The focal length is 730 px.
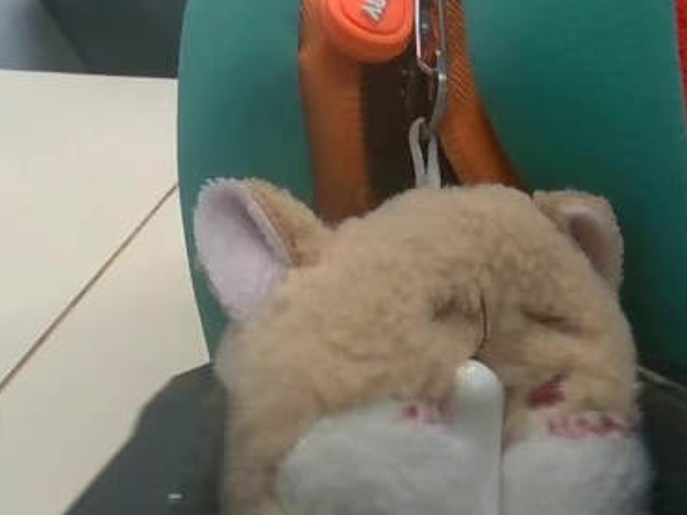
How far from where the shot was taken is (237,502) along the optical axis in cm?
6.9

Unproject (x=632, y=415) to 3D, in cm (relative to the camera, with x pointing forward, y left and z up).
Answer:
(7.6, -3.1, -1.7)

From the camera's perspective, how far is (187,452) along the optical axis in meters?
0.064

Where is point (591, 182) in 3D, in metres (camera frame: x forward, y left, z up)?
(0.096, -0.032, 0.010)

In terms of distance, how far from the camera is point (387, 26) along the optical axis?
10.7 centimetres

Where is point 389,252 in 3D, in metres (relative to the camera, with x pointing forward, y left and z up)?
(0.080, -0.005, 0.000)

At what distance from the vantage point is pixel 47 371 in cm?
36.1

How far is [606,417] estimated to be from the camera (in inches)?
2.97

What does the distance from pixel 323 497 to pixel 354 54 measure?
6.5 cm

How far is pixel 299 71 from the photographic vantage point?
0.363ft

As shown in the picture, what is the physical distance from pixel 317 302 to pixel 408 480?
21 millimetres

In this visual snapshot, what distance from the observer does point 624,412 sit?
0.249 feet

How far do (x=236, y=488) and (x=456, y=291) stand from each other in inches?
1.19

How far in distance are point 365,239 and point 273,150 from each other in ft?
0.107

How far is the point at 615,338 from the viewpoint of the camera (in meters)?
0.080

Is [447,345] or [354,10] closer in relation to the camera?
[447,345]

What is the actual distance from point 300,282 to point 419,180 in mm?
23

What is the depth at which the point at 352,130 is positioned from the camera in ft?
0.339

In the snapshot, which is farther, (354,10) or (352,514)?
(354,10)
